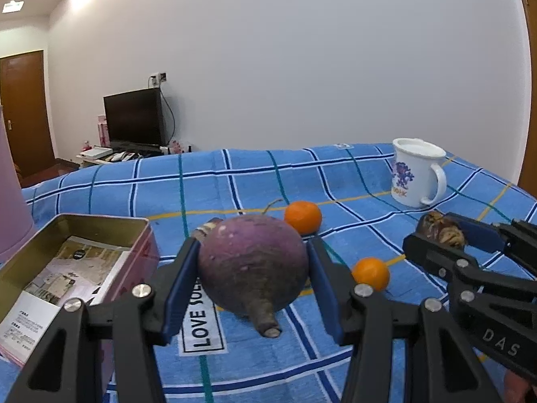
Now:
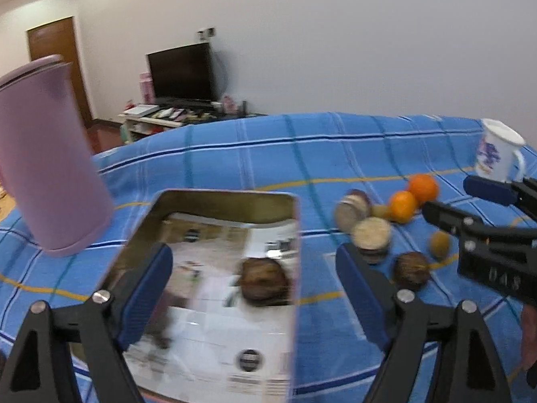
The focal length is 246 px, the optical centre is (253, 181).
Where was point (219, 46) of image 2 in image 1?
[169, 91]
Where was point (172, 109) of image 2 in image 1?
[124, 153]
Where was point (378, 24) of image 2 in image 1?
[317, 64]
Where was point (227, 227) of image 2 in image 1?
[105, 249]
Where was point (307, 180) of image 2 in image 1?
[183, 211]
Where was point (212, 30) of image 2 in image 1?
[164, 75]
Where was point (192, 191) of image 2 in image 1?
[77, 215]
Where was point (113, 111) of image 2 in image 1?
[72, 151]
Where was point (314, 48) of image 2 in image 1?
[256, 91]
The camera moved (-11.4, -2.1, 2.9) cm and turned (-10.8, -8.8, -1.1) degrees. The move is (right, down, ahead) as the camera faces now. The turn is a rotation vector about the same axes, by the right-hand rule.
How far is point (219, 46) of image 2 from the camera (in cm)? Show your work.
Match in image 1: (169, 91)
Lens distortion: too large to triangulate
Depth by eye ≈ 156.9 cm
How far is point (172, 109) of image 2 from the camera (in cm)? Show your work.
Match in image 1: (124, 153)
Lens distortion: too large to triangulate
Depth by eye ≈ 189.7 cm
